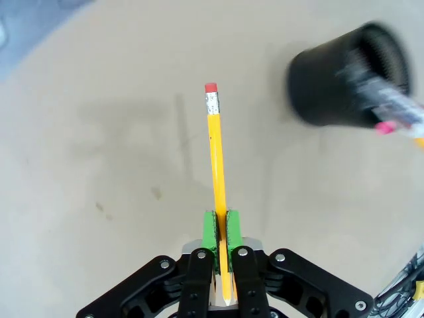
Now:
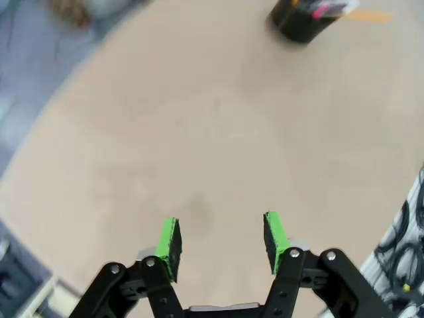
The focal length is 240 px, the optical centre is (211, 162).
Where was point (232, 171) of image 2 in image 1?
hidden
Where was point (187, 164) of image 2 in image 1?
[103, 257]
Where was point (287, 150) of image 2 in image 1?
hidden
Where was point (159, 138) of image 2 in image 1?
[74, 219]
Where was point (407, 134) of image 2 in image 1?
[391, 253]
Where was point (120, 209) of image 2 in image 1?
[31, 272]
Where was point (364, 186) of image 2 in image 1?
hidden
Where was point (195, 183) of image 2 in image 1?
[110, 277]
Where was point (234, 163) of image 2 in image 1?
hidden
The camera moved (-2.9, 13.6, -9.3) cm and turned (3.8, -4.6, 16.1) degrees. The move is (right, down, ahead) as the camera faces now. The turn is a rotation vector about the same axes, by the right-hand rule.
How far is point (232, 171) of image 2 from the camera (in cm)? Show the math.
In image 1: hidden, so can't triangulate
Depth by eye ≈ 32.1 cm
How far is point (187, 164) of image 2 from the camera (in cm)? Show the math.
In image 1: (103, 257)
Lens distortion: too large to triangulate
Depth by eye ≈ 31.3 cm
